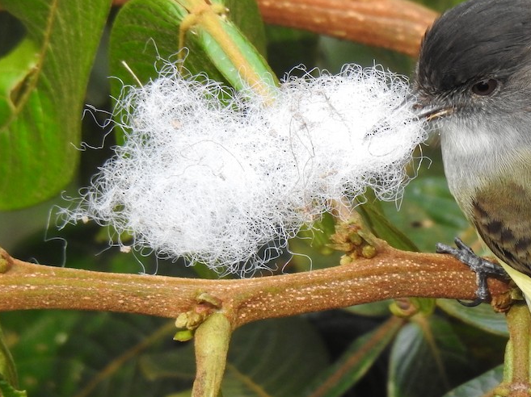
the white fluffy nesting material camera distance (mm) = 246
